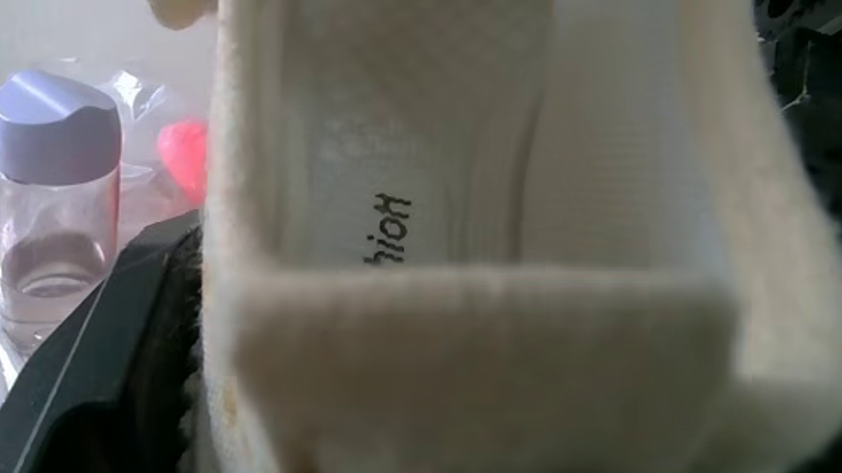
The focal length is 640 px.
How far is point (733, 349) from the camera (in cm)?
5.5
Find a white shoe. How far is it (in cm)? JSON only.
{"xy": [527, 280], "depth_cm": 5.5}
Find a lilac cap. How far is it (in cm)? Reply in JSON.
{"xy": [55, 127], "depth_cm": 26.2}
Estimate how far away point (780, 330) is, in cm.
5.8
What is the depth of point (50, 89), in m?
0.264
